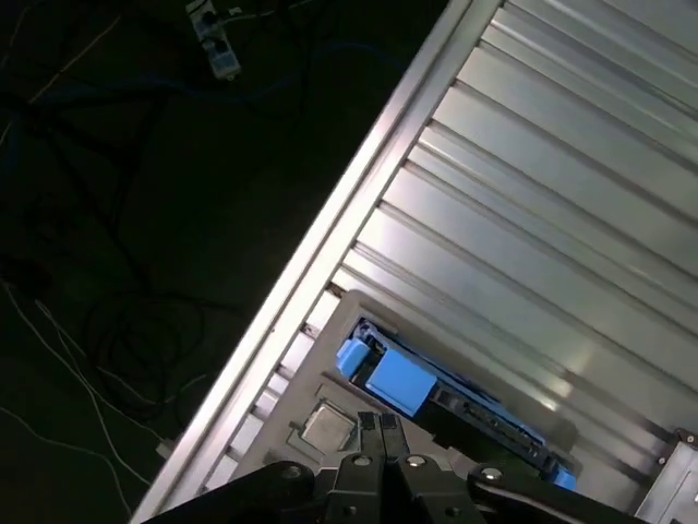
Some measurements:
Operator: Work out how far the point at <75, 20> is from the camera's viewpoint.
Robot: 47.6in.
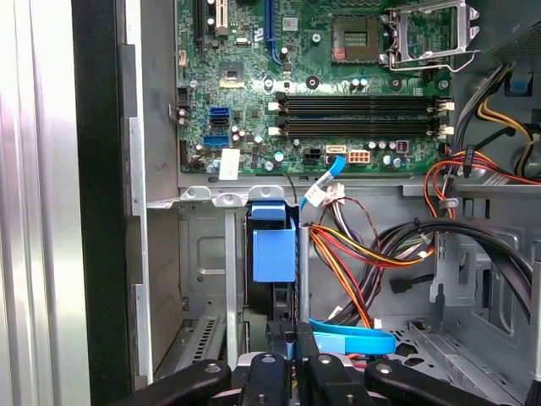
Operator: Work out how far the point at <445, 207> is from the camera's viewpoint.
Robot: 11.2in.
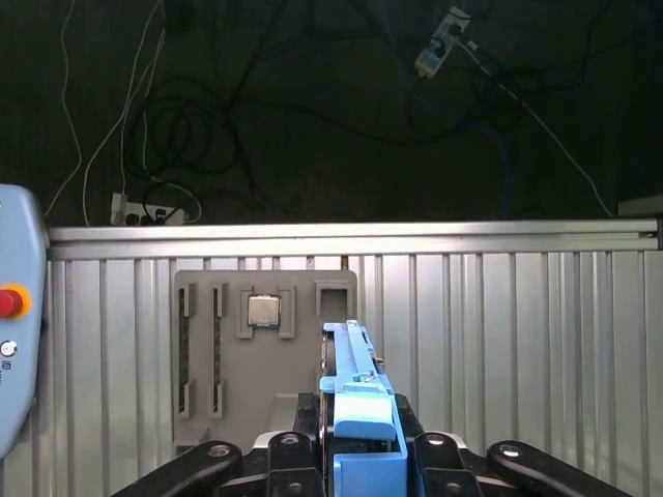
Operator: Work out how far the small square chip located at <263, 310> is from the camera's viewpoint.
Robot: 17.9in.
